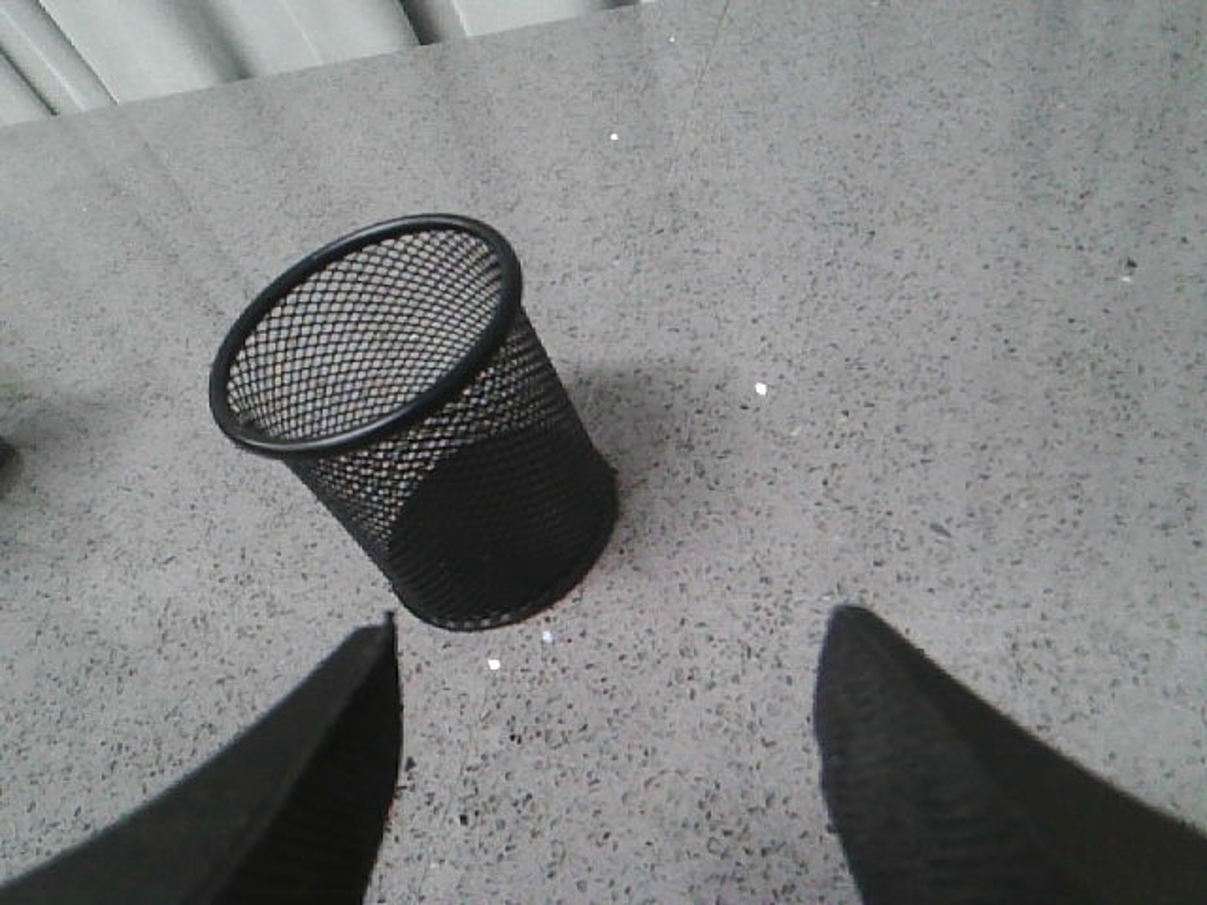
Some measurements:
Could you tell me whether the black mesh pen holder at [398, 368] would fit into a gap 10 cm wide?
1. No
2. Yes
2. Yes

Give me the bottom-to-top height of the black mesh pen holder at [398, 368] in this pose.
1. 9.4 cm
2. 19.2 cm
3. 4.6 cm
1. 9.4 cm

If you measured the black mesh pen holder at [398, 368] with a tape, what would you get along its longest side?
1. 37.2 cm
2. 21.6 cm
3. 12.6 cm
3. 12.6 cm

